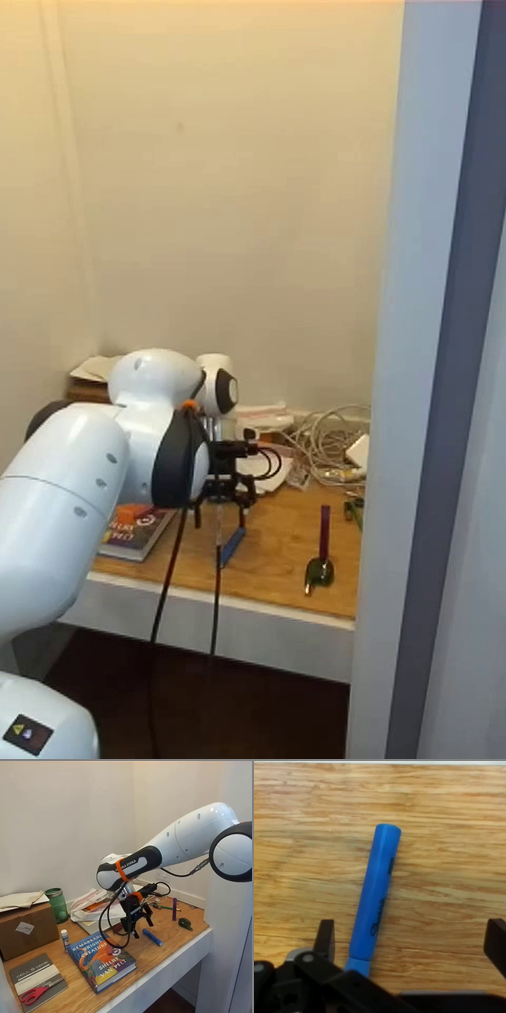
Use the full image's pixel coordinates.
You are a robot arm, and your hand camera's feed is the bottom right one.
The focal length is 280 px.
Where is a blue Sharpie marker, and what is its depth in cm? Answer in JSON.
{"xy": [373, 894], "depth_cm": 18.3}
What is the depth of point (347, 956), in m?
0.197
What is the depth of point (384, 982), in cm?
19.2
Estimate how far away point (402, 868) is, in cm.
20.2
